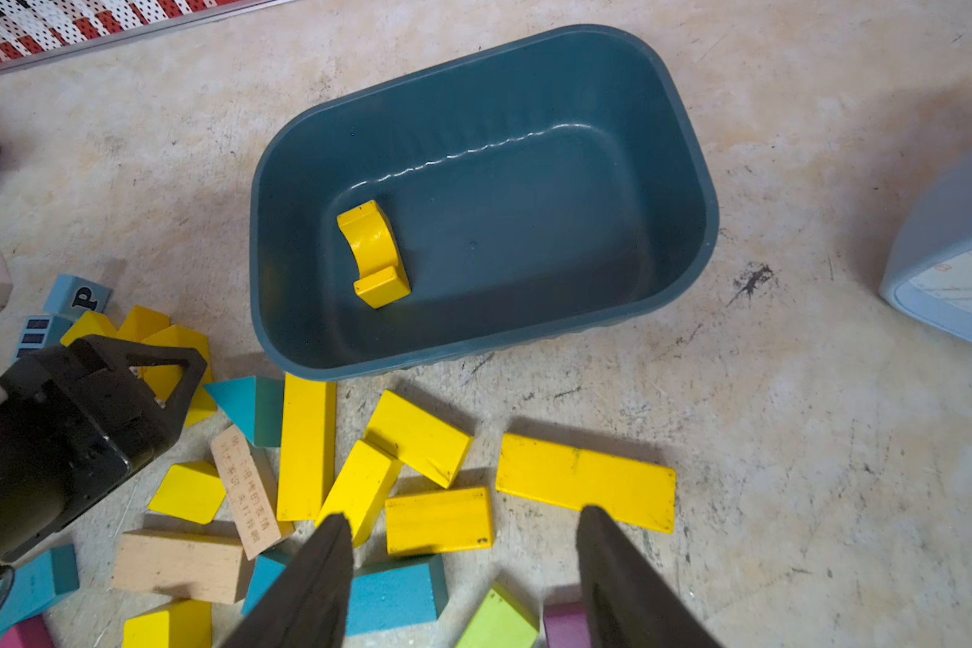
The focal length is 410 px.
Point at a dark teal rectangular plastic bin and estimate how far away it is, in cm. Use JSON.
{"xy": [526, 158], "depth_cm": 28.8}
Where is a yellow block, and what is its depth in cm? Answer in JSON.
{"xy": [555, 474], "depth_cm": 22.1}
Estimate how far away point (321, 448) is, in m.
0.25
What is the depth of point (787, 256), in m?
0.24
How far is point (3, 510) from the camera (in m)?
0.16
